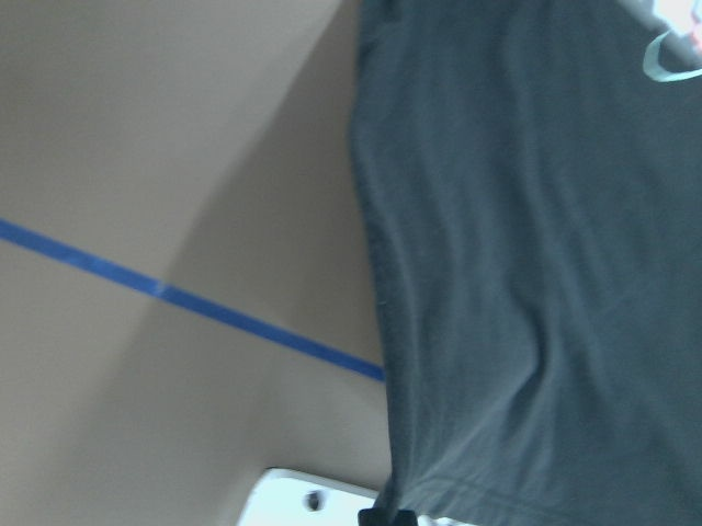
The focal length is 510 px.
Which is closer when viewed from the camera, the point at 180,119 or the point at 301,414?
the point at 180,119

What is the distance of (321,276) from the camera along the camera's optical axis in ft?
1.065

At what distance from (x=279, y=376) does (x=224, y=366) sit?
0.034 m

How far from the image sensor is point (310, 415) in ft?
1.047

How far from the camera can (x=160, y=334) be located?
28.6 centimetres

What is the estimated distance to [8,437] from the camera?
260 millimetres

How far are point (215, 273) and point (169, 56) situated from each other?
0.413 feet

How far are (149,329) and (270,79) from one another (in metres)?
0.164

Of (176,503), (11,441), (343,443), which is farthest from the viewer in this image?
(343,443)

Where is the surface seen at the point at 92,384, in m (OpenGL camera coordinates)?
(-0.139, -0.064, -0.274)

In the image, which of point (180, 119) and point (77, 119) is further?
point (180, 119)

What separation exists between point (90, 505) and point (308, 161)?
0.231 m

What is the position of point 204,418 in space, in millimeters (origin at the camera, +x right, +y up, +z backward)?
(-85, -88, -296)

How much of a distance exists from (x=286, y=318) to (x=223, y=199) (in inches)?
3.22

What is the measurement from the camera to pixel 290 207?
0.316m

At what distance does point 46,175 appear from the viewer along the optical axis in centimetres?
26.8

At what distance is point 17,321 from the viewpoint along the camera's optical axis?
0.854 feet

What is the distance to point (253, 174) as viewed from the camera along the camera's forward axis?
308 millimetres

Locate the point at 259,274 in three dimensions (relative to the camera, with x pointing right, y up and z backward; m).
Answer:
(-0.056, -0.005, -0.311)

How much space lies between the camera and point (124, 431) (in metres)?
0.280

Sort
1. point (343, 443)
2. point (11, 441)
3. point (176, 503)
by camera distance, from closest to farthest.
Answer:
1. point (11, 441)
2. point (176, 503)
3. point (343, 443)

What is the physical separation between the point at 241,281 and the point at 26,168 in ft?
0.415

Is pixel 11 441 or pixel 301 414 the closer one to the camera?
pixel 11 441
